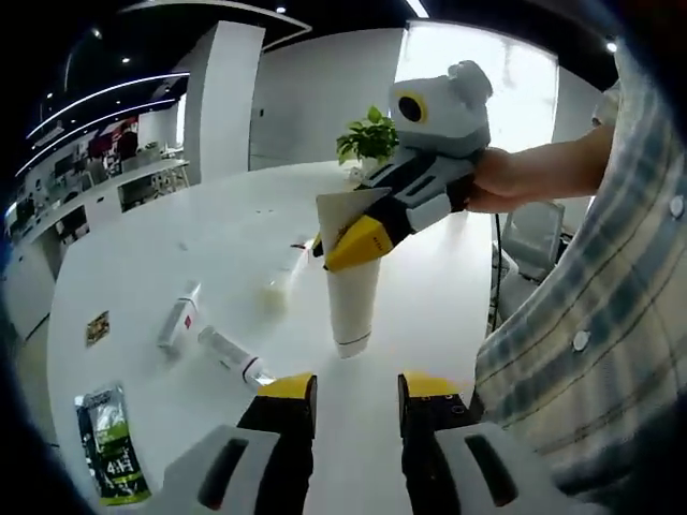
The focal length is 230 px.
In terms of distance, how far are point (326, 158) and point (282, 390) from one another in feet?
9.38

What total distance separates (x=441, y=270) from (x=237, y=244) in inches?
17.15

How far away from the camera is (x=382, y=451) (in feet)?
0.55

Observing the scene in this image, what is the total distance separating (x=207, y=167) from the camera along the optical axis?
2.01 metres

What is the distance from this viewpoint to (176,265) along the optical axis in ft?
1.14

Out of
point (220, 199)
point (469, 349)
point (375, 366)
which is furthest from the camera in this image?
point (220, 199)

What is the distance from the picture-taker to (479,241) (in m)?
0.64

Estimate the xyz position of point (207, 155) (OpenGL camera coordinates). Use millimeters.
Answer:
(-1647, 1319, -1923)

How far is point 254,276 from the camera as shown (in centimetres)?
35.8

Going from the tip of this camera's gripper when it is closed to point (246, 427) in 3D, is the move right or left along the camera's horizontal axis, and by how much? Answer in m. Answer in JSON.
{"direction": "left", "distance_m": 0.032}

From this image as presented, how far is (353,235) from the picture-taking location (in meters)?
0.15

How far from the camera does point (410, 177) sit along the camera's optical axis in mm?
173

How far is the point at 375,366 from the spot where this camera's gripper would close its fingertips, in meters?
0.15

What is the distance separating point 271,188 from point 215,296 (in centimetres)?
61.5

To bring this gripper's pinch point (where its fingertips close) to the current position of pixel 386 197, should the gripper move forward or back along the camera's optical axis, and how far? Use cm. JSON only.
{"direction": "forward", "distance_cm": 3.3}

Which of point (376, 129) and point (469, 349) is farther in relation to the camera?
point (376, 129)

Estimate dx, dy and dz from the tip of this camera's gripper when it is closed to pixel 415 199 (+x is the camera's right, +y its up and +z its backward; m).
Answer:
(0.045, 0.100, -0.021)

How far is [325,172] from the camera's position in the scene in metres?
1.13

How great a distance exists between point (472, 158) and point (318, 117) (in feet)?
9.44

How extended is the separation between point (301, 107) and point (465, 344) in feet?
10.29

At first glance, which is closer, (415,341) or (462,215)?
(415,341)

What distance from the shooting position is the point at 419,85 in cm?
11.6

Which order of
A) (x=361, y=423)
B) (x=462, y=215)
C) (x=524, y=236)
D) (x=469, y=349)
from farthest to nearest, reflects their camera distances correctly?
(x=524, y=236) > (x=462, y=215) > (x=469, y=349) > (x=361, y=423)

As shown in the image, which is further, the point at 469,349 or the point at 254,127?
the point at 254,127

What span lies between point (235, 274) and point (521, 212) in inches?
51.07

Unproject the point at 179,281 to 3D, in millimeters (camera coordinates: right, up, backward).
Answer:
(-305, -18, -313)

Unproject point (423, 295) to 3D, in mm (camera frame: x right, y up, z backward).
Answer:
(122, -42, -379)
